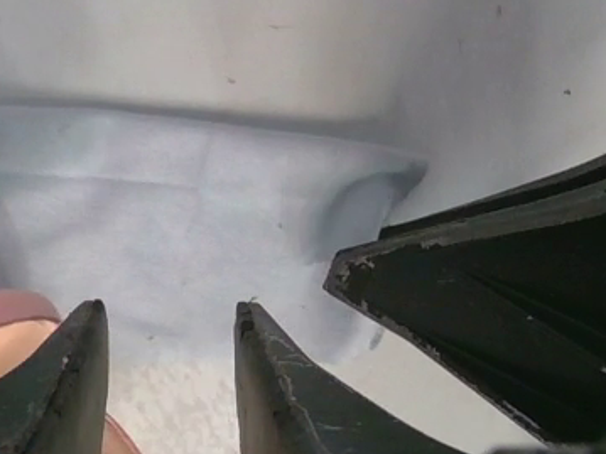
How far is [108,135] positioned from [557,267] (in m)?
0.111

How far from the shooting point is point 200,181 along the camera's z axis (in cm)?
19.3

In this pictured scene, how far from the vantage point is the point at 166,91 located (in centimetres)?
17.9

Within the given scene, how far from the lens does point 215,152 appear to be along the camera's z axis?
192 mm

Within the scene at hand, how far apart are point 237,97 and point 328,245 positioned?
0.193 feet

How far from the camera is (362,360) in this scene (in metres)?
0.254

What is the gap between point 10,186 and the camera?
6.46 inches

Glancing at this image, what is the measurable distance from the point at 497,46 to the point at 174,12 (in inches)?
4.33

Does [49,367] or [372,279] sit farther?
[372,279]

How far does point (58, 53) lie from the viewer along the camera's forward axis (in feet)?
0.525

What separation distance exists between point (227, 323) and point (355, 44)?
88 mm

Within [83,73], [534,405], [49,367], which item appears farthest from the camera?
[534,405]

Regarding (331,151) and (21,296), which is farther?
(331,151)

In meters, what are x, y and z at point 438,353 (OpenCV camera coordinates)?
(0.034, 0.033, 0.199)

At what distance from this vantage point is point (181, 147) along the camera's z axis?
186 millimetres

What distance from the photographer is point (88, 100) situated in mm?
168

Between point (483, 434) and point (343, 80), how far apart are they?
172 millimetres

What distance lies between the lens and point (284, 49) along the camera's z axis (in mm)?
194

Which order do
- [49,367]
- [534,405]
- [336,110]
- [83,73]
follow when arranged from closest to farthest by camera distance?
[49,367]
[83,73]
[534,405]
[336,110]

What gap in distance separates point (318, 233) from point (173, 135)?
2.35 inches

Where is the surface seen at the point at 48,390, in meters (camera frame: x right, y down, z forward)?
(-0.033, 0.022, 0.091)

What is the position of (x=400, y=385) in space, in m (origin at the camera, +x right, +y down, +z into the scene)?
(0.034, 0.057, 0.270)

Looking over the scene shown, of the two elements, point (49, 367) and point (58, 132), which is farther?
point (58, 132)
